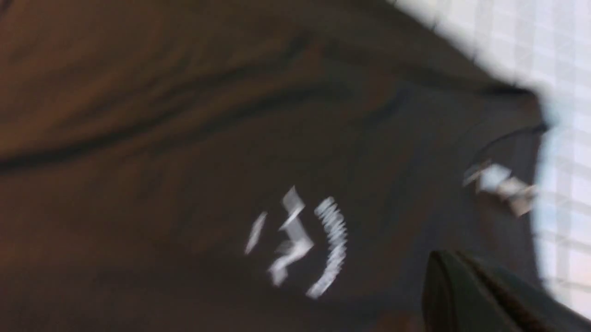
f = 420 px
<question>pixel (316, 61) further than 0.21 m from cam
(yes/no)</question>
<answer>yes</answer>
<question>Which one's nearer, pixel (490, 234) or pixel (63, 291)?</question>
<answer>pixel (63, 291)</answer>
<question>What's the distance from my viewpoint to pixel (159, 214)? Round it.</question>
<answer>about 0.33 m</answer>
